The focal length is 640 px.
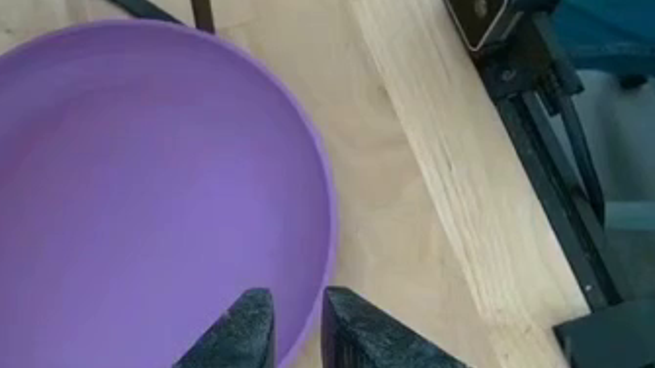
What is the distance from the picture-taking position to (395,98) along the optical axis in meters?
0.309

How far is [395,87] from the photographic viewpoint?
31.1 centimetres

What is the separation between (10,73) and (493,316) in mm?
239

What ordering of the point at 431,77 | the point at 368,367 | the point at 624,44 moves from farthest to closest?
1. the point at 624,44
2. the point at 431,77
3. the point at 368,367

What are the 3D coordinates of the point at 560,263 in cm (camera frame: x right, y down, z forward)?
(9.8, 3.4, 28.5)

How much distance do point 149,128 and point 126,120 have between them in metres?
0.012

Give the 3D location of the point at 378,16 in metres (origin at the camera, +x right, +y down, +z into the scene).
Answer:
(0.024, -0.083, 0.325)

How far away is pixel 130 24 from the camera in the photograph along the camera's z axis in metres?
0.286

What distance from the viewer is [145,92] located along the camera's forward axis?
29.0cm

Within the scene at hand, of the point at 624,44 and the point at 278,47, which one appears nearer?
the point at 278,47

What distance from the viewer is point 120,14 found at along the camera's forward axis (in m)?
0.321

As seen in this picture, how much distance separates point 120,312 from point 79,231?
0.041 metres

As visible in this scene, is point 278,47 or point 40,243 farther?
point 278,47

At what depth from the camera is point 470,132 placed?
1.001 feet

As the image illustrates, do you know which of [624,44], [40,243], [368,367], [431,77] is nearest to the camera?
[368,367]

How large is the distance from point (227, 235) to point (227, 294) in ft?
0.085

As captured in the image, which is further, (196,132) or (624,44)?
(624,44)

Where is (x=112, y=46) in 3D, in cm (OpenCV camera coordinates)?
(-10.0, -6.4, 28.7)

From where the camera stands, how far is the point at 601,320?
0.269 meters

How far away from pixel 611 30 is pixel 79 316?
0.489 meters

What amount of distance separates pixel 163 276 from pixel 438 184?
130mm

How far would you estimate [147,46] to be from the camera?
28.7cm

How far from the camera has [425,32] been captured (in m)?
0.323
